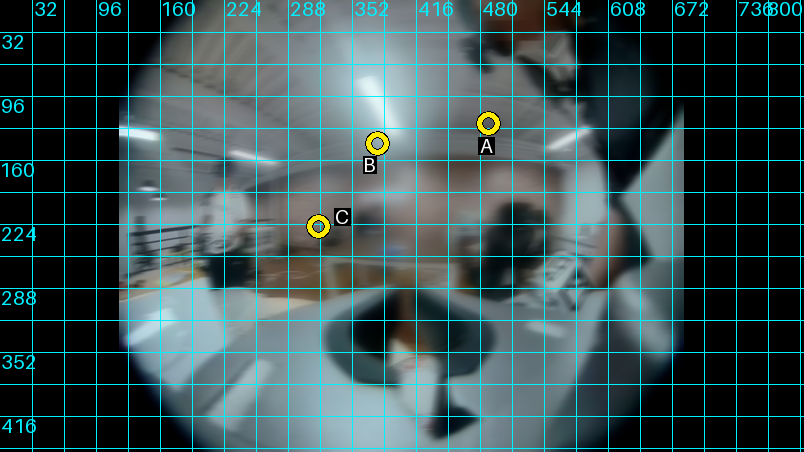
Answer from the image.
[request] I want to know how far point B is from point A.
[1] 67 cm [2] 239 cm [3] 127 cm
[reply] 2
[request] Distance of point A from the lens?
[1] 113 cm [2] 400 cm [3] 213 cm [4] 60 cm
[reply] 3
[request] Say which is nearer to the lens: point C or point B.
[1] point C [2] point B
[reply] 2
